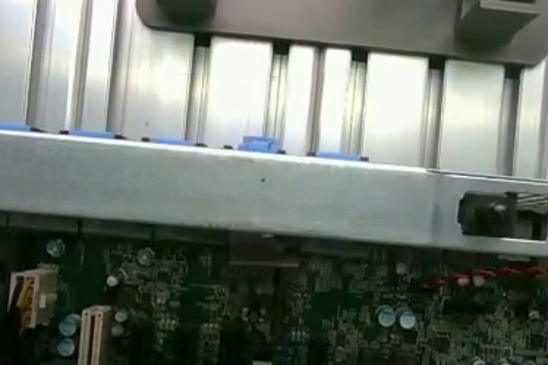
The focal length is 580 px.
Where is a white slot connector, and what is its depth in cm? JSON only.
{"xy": [32, 288], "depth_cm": 24.5}
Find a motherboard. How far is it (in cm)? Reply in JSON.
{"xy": [166, 337], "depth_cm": 26.9}
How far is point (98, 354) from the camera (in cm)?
25.6
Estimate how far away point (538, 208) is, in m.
0.125
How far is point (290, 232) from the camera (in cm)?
12.2
